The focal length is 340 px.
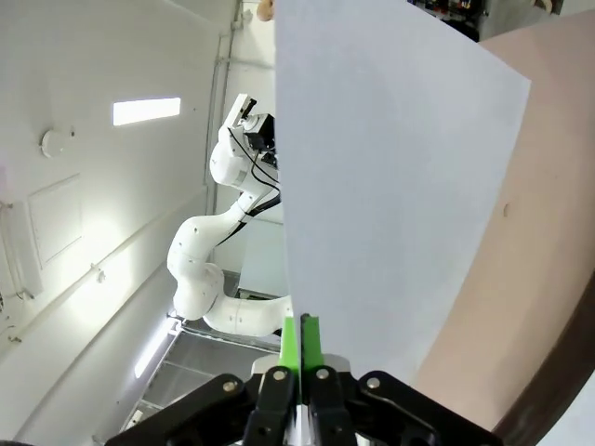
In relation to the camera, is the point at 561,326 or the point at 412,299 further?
the point at 561,326

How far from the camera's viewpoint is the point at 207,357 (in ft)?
14.161

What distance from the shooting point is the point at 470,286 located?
1.343ft

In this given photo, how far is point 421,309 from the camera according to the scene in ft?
0.608

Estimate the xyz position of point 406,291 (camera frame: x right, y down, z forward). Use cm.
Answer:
(5.9, 3.2, 17.6)

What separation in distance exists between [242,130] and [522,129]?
21.40 inches

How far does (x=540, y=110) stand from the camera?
0.928 feet

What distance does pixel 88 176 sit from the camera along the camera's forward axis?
206.4 centimetres

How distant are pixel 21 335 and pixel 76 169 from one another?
1.157m

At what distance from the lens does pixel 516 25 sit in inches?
61.71

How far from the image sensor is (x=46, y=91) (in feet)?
4.624

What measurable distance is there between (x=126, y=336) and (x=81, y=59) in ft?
8.266

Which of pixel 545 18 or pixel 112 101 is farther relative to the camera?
pixel 112 101

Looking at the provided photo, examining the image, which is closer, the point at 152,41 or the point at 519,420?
the point at 519,420

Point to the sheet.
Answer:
[390, 186]

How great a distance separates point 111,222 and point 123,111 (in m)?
0.924

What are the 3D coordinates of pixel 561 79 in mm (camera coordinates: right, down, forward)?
(268, -156, 238)

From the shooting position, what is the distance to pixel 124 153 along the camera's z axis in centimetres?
248.4
